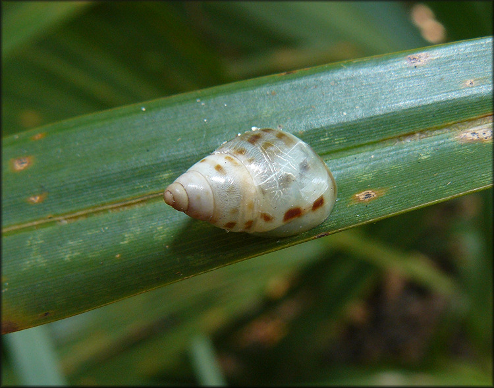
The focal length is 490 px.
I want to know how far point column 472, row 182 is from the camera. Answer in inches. 2 inches
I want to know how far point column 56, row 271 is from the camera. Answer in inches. 2 inches
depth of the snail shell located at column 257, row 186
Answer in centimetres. 6 centimetres
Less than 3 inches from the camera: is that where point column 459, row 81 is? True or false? true
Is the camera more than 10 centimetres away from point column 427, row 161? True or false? false
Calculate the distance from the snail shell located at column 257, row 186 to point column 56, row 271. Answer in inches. 1 inch
